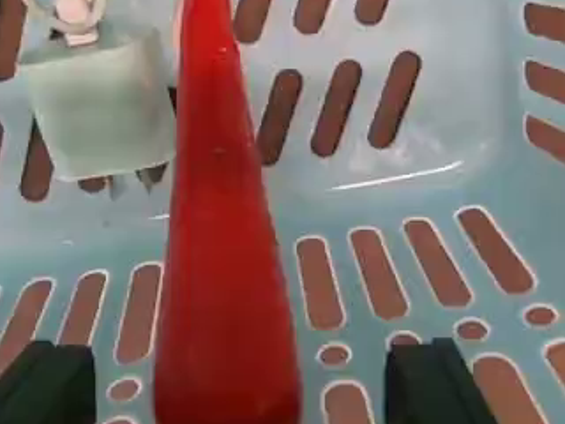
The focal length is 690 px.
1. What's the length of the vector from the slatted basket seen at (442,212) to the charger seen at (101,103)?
0.125 meters.
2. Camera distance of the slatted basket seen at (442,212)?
0.248 meters.
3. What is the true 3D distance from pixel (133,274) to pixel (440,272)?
0.105 meters.
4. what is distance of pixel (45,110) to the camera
0.218 meters.
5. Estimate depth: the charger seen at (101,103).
0.219 meters.
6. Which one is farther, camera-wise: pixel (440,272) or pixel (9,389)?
Pixel (440,272).
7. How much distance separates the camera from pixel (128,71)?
0.216 meters.
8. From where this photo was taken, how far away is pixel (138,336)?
0.211 meters.
